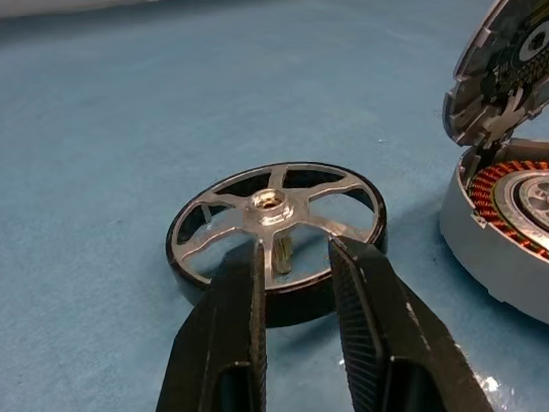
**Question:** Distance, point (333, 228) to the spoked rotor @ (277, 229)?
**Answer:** 2.0 cm.

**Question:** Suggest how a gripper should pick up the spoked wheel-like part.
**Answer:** Grip the rim or a spoke gently but firmly

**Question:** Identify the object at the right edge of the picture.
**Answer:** It is an open round grey motor housing with a ring of copper coils inside.

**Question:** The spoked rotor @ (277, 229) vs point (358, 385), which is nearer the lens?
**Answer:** Point (358, 385).

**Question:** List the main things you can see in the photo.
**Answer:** Gripper jaws, spoked wheel-like rotor, open round housing with copper coils, blue surface

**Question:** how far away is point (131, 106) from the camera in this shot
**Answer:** 26.6 cm.

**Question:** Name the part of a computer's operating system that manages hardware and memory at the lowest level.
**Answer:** The kernel

